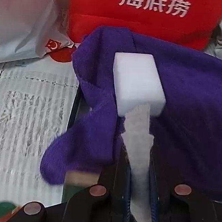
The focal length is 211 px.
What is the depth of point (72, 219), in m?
0.061
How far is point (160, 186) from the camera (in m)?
0.082
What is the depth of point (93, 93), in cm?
22.6
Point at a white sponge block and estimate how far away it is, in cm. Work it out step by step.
Pixel: (139, 80)
Edges: (114, 86), (160, 82)
Span in pixels = √((160 − 114)² + (86 − 82)²) = 46 px
Physical span ≈ 5.3 cm
Depth = focal length × physical span / span in pixels = 211 × 5.3 / 46 = 24.3 cm
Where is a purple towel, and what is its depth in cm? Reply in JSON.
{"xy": [210, 118], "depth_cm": 29.0}
